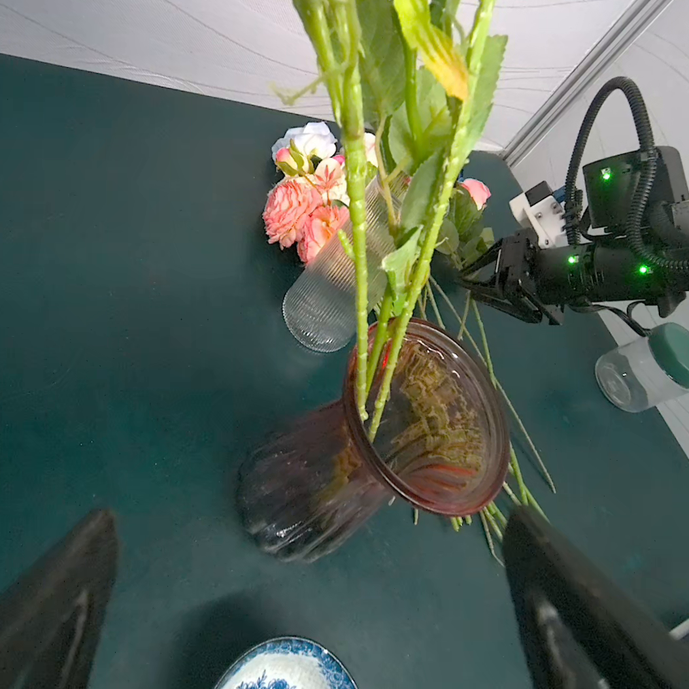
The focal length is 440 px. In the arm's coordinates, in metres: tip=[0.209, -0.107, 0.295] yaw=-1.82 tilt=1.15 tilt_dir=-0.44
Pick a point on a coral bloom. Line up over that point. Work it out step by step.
Coral bloom: at (292, 198)
Spot straight below the gripper: (153, 608)
Gap right in the picture ≈ 0.069 m
Gap up in the picture ≈ 0.342 m
Picture right, in the arm's axes = (cos(yaw), sin(yaw)) = (cos(-1.82), sin(-1.82)) = (-0.247, -0.969)
Picture up, in the arm's axes = (-sin(yaw), cos(yaw)) = (0.969, -0.247)
Move = gap right × picture right + gap up × picture up = 0.069 × (-0.247, -0.969) + 0.342 × (0.969, -0.247) = (0.314, -0.151) m
Target = tip + move = (0.209, -0.107) + (0.314, -0.151) = (0.523, -0.258) m
Length of the move = √(0.314² + (-0.151)²) = 0.348 m
Lined up before moving (within 0.02 m)? 0.348 ≥ 0.02, so no
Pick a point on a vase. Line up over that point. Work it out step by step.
Vase: at (318, 478)
Spot straight below the gripper: (153, 608)
Gap right in the picture ≈ 0.073 m
Gap up in the picture ≈ 0.058 m
Picture right, in the arm's axes = (cos(yaw), sin(yaw)) = (cos(-1.82), sin(-1.82)) = (-0.247, -0.969)
Picture up, in the arm's axes = (-sin(yaw), cos(yaw)) = (0.969, -0.247)
Move = gap right × picture right + gap up × picture up = 0.073 × (-0.247, -0.969) + 0.058 × (0.969, -0.247) = (0.038, -0.085) m
Target = tip + move = (0.209, -0.107) + (0.038, -0.085) = (0.247, -0.192) m
Length of the move = √(0.038² + (-0.085)²) = 0.093 m
Lined up before moving (within 0.02 m)? 0.093 ≥ 0.02, so no
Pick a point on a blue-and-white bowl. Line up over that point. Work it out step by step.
Blue-and-white bowl: at (287, 664)
Spot straight below the gripper: (153, 608)
Gap right in the picture ≈ 0.089 m
Gap up in the picture ≈ -0.030 m
Picture right, in the arm's axes = (cos(yaw), sin(yaw)) = (cos(-1.82), sin(-1.82)) = (-0.247, -0.969)
Picture up, in the arm's axes = (-sin(yaw), cos(yaw)) = (0.969, -0.247)
Move = gap right × picture right + gap up × picture up = 0.089 × (-0.247, -0.969) + (-0.030) × (0.969, -0.247) = (-0.051, -0.079) m
Target = tip + move = (0.209, -0.107) + (-0.051, -0.079) = (0.158, -0.186) m
Length of the move = √((-0.051)² + (-0.079)²) = 0.094 m
Lined up before moving (within 0.02 m)? 0.094 ≥ 0.02, so no
